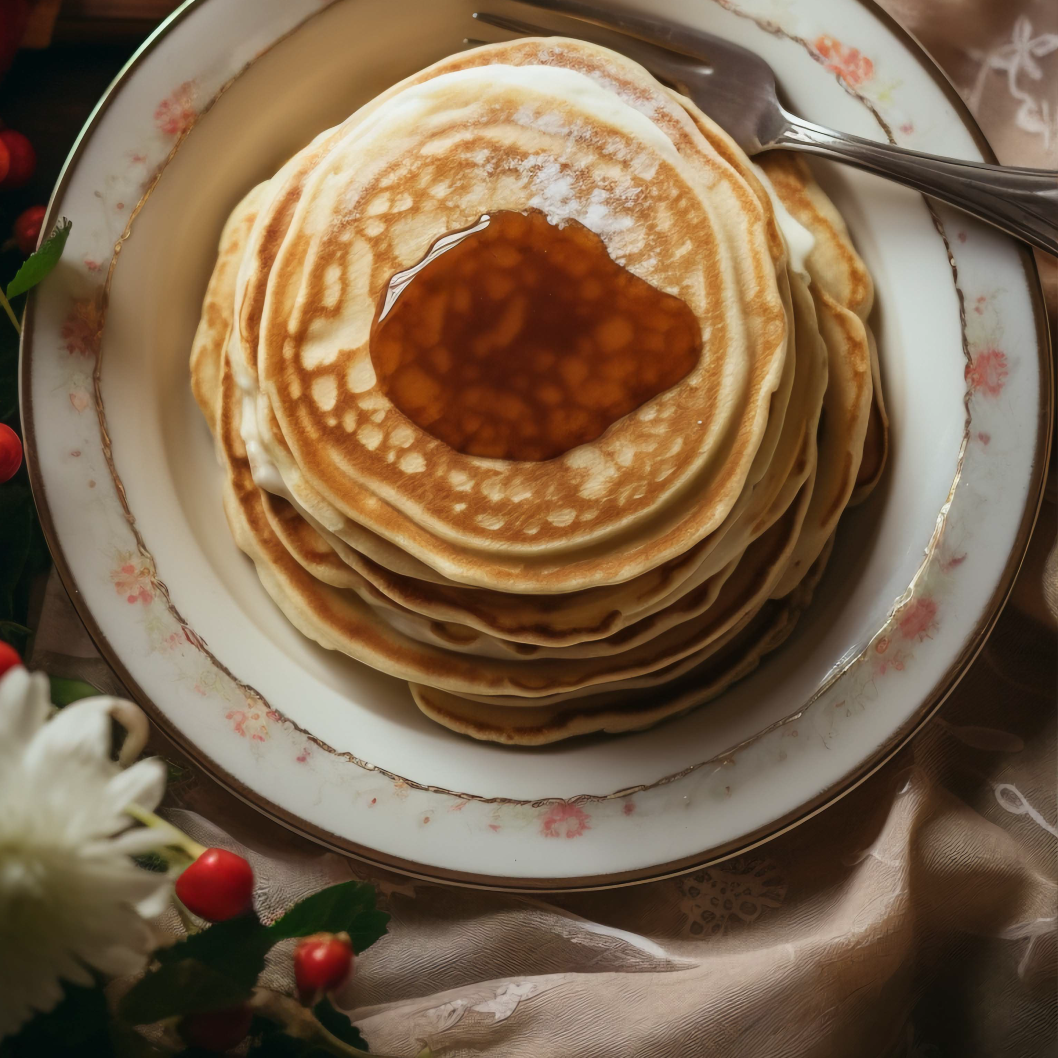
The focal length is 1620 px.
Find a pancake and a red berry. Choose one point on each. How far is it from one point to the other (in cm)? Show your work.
Pancake: pixel (590, 518), depth ~ 39.8 cm
Red berry: pixel (217, 885), depth ~ 35.5 cm
Difference in the image plane ~ 11.6 cm
Depth difference = 39.8 - 35.5 = 4.3 cm
Total distance = sqrt(difference in the image plane**2 + depth difference**2) = sqrt(11.6**2 + 4.3**2) = 12.4 cm
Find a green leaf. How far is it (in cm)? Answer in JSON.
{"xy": [201, 972], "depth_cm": 34.6}
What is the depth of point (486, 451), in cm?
40.4
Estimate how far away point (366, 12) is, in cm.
45.7
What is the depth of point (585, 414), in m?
0.401
